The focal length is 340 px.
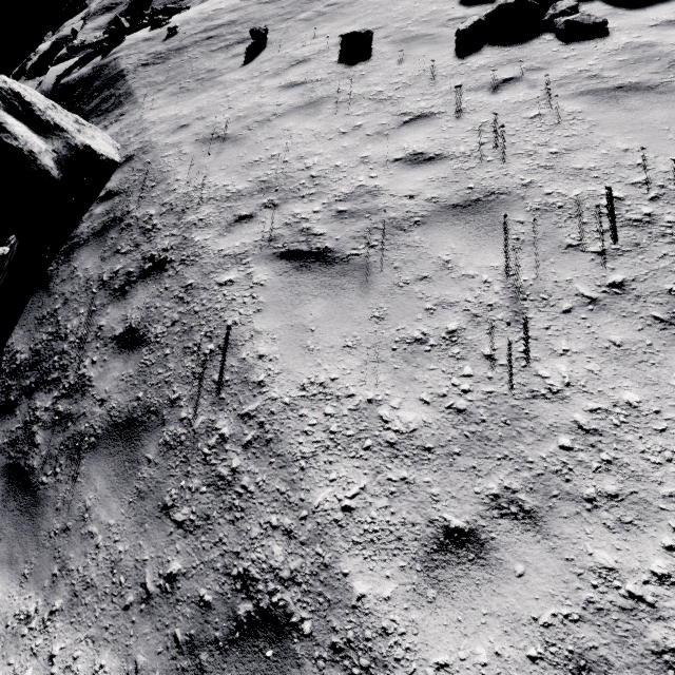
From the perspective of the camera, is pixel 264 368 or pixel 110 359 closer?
pixel 264 368

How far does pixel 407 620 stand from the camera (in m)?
1.89

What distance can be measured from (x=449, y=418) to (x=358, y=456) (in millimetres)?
717

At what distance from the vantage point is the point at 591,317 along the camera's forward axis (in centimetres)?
263

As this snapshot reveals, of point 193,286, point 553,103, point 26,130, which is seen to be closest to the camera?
point 193,286

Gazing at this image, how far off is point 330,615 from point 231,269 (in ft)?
10.7

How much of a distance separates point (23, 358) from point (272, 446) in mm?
4850

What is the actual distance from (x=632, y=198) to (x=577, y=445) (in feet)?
8.27

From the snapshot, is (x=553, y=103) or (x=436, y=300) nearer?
(x=436, y=300)

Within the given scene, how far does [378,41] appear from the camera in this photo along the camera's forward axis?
6773mm

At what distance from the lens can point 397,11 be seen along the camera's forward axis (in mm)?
7473

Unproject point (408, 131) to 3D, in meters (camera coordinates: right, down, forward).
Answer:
(0.98, -2.84, 4.66)

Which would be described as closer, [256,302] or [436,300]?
[436,300]

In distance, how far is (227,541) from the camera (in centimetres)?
249

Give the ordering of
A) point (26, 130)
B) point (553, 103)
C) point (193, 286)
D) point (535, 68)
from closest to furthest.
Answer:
point (193, 286), point (553, 103), point (535, 68), point (26, 130)

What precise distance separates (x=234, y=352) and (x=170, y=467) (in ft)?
3.75

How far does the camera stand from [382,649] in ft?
6.11

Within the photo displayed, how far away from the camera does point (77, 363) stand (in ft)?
14.2

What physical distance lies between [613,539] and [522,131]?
424cm

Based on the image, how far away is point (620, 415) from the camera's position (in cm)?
223

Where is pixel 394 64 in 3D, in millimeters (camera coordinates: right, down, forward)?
(1021, -4841, 5992)

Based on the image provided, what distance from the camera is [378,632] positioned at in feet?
6.23

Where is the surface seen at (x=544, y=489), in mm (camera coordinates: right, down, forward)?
(1284, 945, 2092)
